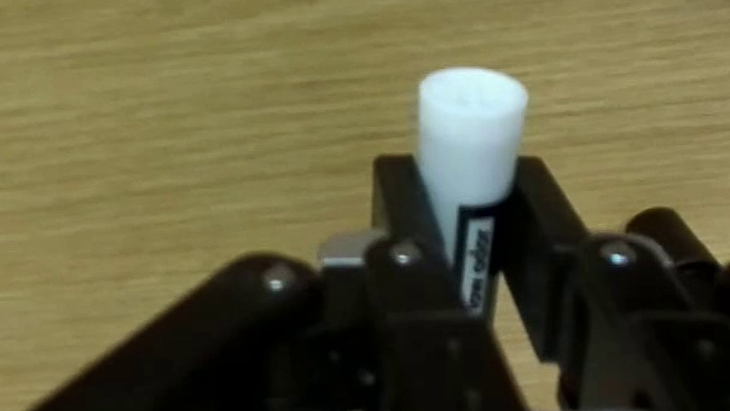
(1) Give the depth of the marker seen at (470, 134) relative to the camera.
a. 217 millimeters
b. 73 millimeters
c. 151 millimeters
d. 105 millimeters
Solution: c
(2) How far is point (139, 265) from me, looking through this camera?
a. 356 millimeters
b. 223 millimeters
c. 568 millimeters
Solution: b
(3) Estimate how far from the lens point (552, 151) is.
a. 218 millimeters
b. 126 millimeters
c. 73 millimeters
d. 42 millimeters
Solution: a
(4) How far apart, point to point, are the marker seen at (470, 134) and point (552, 151)?
a. 34 millimeters
b. 16 millimeters
c. 72 millimeters
d. 8 millimeters
Solution: c
(5) depth of point (47, 323)
a. 230 millimeters
b. 440 millimeters
Solution: a
